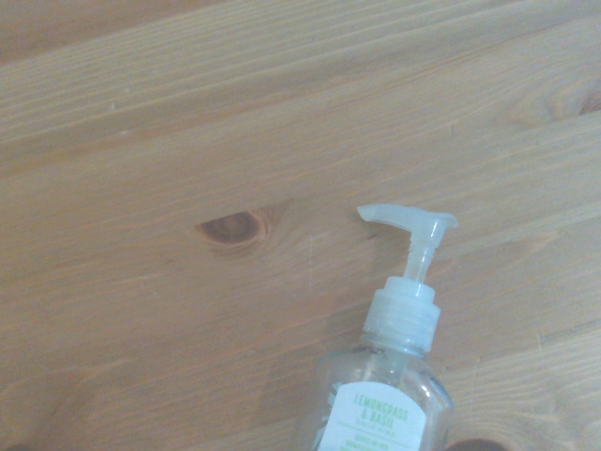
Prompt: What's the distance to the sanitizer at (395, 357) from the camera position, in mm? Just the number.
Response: 207

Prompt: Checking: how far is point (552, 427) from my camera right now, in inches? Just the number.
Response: 9.1

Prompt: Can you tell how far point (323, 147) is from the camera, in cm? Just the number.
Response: 26.1

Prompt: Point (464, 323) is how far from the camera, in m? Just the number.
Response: 0.242

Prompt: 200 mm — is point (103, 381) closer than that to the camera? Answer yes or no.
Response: no

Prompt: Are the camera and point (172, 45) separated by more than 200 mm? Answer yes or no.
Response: yes

